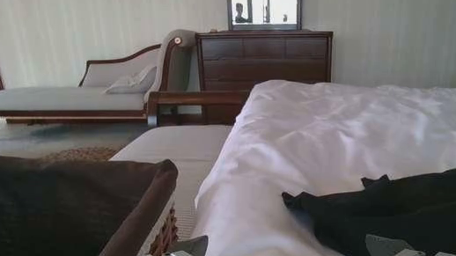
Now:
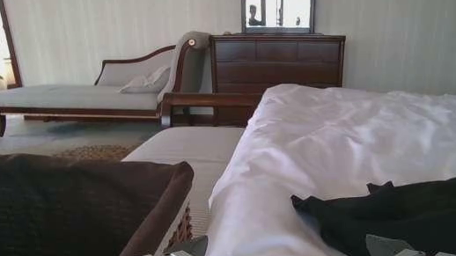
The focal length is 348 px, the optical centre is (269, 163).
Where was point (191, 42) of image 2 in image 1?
[177, 40]
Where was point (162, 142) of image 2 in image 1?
[148, 142]
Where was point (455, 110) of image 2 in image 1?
[446, 102]
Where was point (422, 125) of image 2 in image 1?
[413, 118]
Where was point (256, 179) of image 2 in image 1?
[245, 176]
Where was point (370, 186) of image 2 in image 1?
[364, 180]
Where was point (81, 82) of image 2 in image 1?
[65, 83]
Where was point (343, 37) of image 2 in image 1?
[330, 33]
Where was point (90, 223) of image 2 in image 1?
[68, 229]
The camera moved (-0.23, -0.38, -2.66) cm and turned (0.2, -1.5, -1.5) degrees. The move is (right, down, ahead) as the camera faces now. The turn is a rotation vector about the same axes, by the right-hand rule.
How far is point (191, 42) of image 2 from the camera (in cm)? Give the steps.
Same point in image 1: (177, 40)
Lens distortion: small
Without the rotation = (177, 40) rotated by (-0.2, 1.5, 1.5) degrees = (190, 40)
Shift in y = 40 − 42 = -2 px, too small to triangulate
Depth ≈ 268.1 cm
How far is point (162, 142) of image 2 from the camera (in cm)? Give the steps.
Same point in image 1: (148, 142)
Lens distortion: small
Without the rotation = (148, 142) rotated by (-0.2, 1.5, 1.5) degrees = (159, 140)
Shift in x = 159 − 162 = -3 px, too small to triangulate
Depth ≈ 132.1 cm
